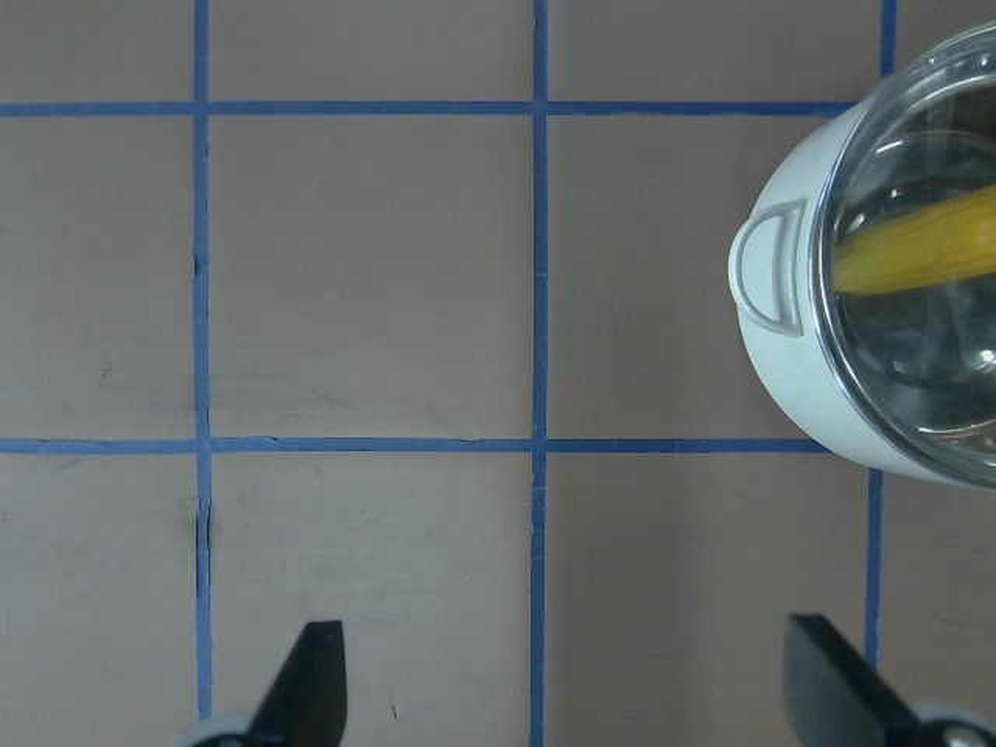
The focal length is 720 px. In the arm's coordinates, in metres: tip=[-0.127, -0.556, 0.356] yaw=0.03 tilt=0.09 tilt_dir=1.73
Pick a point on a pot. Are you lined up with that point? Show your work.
Pot: at (808, 389)
Where the gripper would land: (526, 449)
Offset right in the picture ≈ 0.156 m
Offset up in the picture ≈ 0.044 m
Picture right, in the arm's axes = (cos(yaw), sin(yaw)) = (cos(0.03), sin(0.03)) = (1.000, 0.030)
Picture up, in the arm's axes = (-sin(yaw), cos(yaw)) = (-0.030, 1.000)
Move = offset right * picture right + offset up * picture up = 0.156 * (1.000, 0.030) + 0.044 * (-0.030, 1.000) = (0.155, 0.049) m
Target = tip + move = (-0.127, -0.556) + (0.155, 0.049) = (0.028, -0.507) m
Length of the move = sqrt(0.155^2 + 0.049^2) = 0.163 m
Lined up (within 0.02 m)? 0.163 >= 0.02, so no
